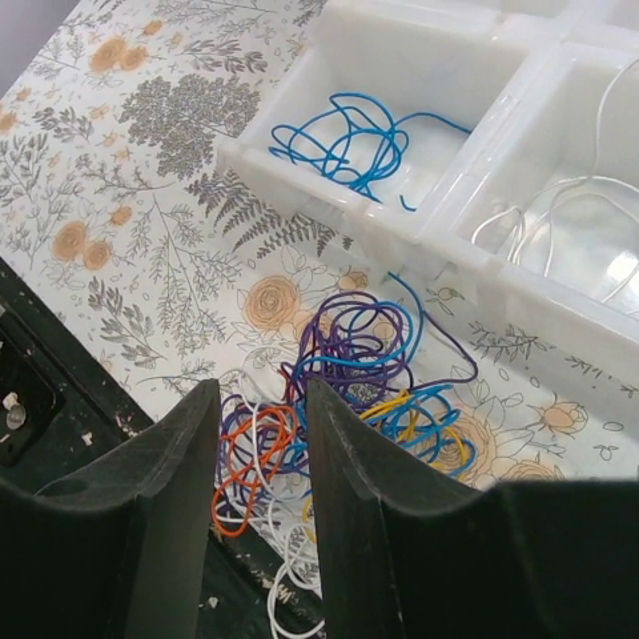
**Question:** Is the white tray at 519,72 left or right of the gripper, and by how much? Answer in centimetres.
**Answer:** 12.2 centimetres right

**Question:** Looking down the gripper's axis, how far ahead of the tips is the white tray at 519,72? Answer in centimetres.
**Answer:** 17.1 centimetres

